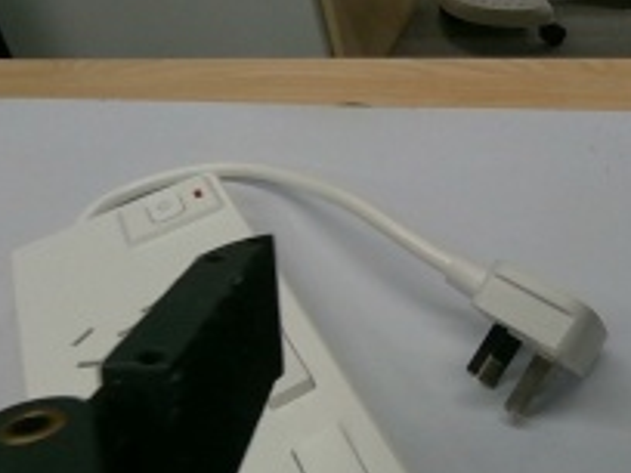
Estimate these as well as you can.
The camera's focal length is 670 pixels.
Operator: Let me know the depth of the plug near <539, 326>. [inches]
Robot: 7.1in
Operator: Does the spot at pixel <626, 63> lie beyond 30in of the camera?
Robot: no
Operator: The plug near <539, 326> and the spot at pixel <227, 72>: distance? [inches]
Robot: 13.2in
Operator: Quick one: depth of the spot at pixel <521, 143>? [inches]
Robot: 11.9in
Operator: How much distance separates the camera from the spot at pixel <227, 72>? [inches]
Robot: 18.3in
Operator: Check if the spot at pixel <184, 449> is closer to camera than the spot at pixel <54, 146>.
Robot: yes
